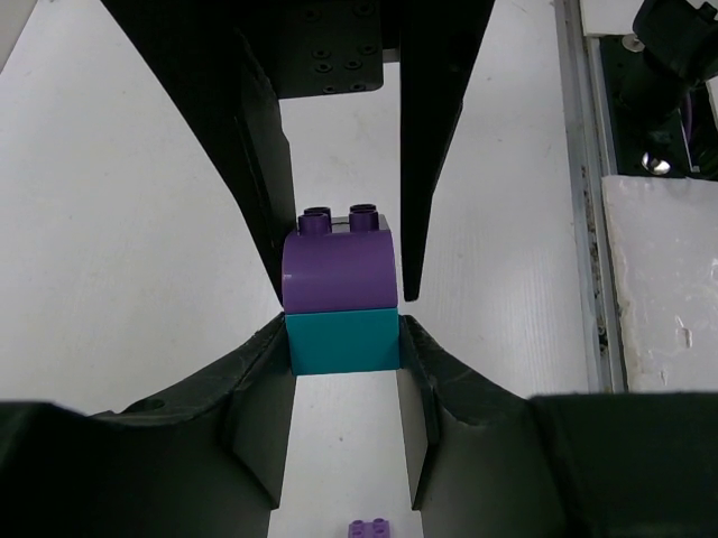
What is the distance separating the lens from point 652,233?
1.439 feet

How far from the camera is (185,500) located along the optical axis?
6.2 cm

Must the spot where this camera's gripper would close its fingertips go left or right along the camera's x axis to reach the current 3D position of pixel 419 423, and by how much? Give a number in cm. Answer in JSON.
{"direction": "right", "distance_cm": 1.8}

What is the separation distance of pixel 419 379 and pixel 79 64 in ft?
2.157

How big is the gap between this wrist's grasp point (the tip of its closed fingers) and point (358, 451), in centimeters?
26.3

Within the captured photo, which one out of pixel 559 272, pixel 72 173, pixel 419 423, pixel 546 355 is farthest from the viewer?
pixel 72 173

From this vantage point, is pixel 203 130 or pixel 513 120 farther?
pixel 513 120

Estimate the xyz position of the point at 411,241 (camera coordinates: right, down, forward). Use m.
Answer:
(0.015, -0.010, 0.133)

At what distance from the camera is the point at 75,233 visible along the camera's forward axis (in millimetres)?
462

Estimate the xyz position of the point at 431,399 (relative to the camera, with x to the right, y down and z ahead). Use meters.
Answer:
(0.012, 0.022, 0.079)

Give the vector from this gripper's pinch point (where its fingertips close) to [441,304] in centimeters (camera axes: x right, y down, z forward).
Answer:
(8.2, 1.2, 27.2)

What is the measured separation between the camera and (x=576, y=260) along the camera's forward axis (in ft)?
1.426

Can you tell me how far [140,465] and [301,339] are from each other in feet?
0.250

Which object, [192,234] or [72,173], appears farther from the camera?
[72,173]

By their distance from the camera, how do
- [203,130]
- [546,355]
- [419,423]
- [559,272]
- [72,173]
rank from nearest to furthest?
[419,423] < [203,130] < [546,355] < [559,272] < [72,173]

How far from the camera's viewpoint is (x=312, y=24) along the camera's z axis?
0.126 meters

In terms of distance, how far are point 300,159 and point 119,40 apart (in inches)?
12.31

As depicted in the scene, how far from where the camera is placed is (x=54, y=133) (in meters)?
0.511

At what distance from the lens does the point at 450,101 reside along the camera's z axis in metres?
0.108

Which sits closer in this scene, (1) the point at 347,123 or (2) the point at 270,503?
(2) the point at 270,503

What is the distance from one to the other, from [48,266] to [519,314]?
0.477 meters

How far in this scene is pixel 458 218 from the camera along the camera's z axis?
45.5cm

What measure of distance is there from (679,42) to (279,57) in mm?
414

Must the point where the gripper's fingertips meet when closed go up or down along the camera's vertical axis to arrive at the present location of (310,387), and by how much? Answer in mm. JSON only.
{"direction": "down", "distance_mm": 85}

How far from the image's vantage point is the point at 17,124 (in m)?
0.517

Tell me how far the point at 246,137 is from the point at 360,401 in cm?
31.6

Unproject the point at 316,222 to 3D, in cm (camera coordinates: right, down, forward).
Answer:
(-1.4, -1.6, 13.2)
